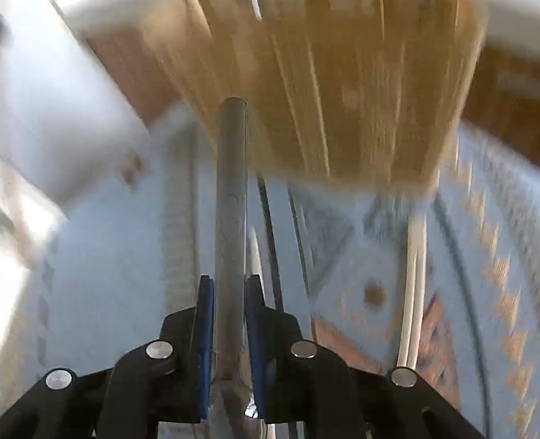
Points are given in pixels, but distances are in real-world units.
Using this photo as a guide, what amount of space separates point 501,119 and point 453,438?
0.379 metres

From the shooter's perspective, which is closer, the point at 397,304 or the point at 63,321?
the point at 397,304

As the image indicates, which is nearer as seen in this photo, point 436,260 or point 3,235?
point 436,260

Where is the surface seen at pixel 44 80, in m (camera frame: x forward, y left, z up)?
(0.403, 0.366, 0.231)

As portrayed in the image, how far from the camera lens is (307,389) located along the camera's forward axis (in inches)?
2.75

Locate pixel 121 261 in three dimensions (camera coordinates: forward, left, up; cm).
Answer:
(26.6, 13.2, -3.8)

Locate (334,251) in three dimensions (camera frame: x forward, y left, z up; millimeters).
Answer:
(230, -47, -23)

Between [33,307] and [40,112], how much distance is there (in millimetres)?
342

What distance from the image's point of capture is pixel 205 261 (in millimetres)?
249

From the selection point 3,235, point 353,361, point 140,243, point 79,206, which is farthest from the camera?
point 3,235

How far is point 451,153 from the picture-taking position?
23.9cm

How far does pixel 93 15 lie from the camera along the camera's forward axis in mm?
368

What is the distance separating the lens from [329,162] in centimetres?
22.4

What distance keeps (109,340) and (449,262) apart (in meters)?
0.273

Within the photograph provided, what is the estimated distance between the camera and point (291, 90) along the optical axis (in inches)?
6.62

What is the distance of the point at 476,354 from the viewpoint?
175mm

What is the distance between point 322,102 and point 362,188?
0.091m

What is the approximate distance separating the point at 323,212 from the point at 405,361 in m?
0.125

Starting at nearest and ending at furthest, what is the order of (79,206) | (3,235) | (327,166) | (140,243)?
(327,166), (140,243), (79,206), (3,235)

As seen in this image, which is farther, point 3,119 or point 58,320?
point 3,119

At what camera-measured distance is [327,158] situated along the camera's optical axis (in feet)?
0.721

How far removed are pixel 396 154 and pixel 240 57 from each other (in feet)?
0.371

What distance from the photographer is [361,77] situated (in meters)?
0.145
